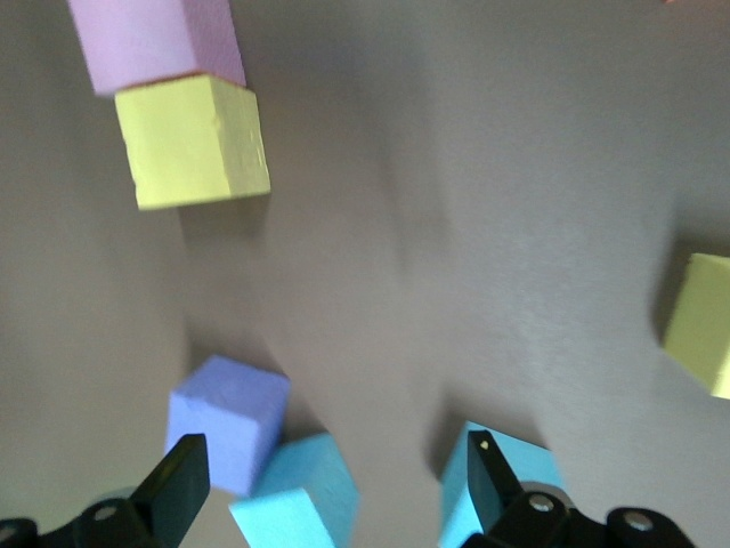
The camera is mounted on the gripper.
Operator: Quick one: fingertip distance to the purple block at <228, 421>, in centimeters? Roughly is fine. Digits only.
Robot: 14
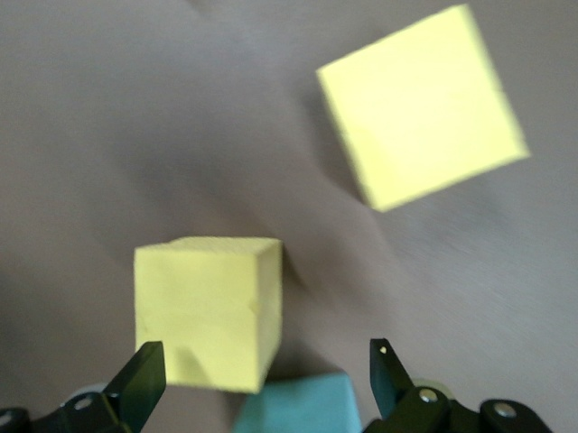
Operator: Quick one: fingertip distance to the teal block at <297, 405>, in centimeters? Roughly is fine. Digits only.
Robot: 5
